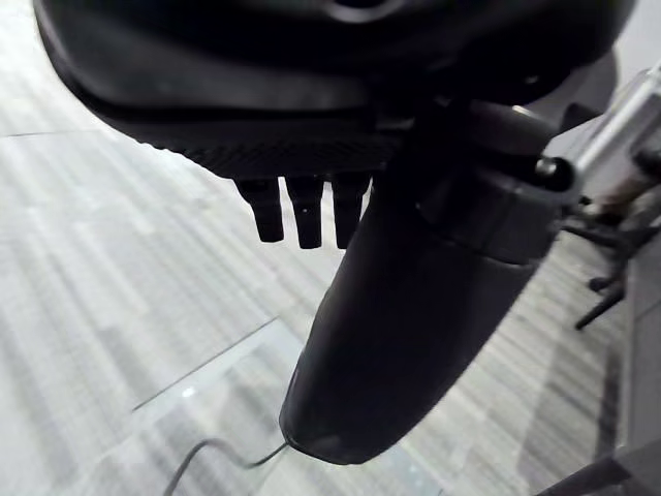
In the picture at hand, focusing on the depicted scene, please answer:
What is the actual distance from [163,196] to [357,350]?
1.091 m

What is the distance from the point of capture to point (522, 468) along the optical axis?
720mm

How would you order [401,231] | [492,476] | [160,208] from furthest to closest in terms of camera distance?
[160,208] → [492,476] → [401,231]

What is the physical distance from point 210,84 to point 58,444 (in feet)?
2.149

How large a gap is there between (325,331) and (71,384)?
659mm

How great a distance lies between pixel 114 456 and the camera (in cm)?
48.2

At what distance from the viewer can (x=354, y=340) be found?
0.079m

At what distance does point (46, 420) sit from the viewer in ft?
1.578

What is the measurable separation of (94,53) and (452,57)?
2.07 inches

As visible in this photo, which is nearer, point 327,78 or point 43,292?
point 327,78

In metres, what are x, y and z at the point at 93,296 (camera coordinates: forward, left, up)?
(0.662, 0.528, -0.069)

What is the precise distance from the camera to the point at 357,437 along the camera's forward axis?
96 millimetres

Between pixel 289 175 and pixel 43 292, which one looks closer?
pixel 289 175

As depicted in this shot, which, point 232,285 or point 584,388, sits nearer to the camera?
point 232,285

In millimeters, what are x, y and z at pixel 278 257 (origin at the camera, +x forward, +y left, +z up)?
(949, 201, 14)

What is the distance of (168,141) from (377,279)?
0.050 metres

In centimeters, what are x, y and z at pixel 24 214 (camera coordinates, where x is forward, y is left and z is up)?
(76.3, 78.4, 11.9)

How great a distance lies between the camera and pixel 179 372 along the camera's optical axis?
61.1 centimetres

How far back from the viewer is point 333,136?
2.37 inches

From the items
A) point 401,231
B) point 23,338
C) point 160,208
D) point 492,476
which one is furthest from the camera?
point 160,208

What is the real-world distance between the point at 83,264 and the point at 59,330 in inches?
7.42

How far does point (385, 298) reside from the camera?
70 mm

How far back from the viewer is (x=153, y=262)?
784 mm
